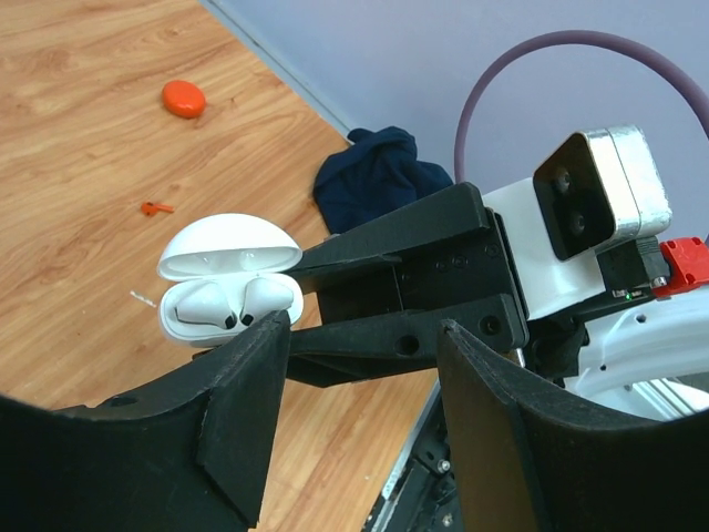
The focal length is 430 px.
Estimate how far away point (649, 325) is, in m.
0.281
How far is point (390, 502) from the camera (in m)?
0.425
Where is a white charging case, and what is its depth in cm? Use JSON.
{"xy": [229, 249], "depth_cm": 13.9}
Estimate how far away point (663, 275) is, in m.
0.148
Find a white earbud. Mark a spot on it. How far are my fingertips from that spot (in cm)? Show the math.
Where the fingertips would meet: pixel (359, 323), depth ≈ 14.9 cm
White earbud: pixel (205, 305), depth ≈ 13.9 cm
Ahead = object depth - fingertip depth = 13.9 - 14.9 = -1.0 cm
Right of the fingertips ≈ -4.9 cm
Down from the fingertips ≈ -0.7 cm
Distance = √(ahead² + right² + down²) = √((-1.0)² + (-4.9)² + (-0.7)²) = 5.0 cm
